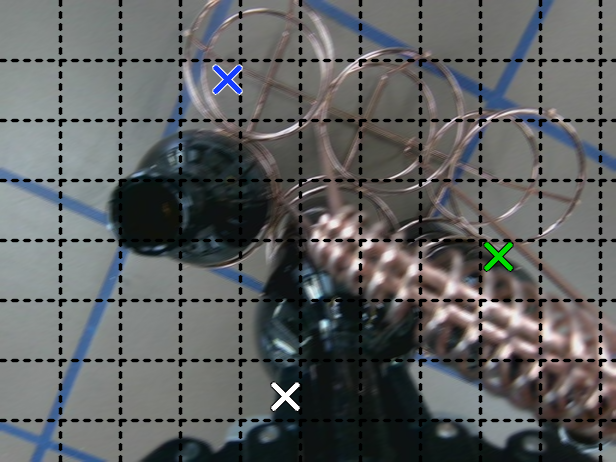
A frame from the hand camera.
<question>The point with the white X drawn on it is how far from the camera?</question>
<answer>Close to 134 millimetres.</answer>
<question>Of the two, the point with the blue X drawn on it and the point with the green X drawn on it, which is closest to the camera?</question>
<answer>The point with the green X drawn on it is in front.</answer>
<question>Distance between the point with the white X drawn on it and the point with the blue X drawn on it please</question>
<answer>Roughly 297 millimetres in a straight line.</answer>
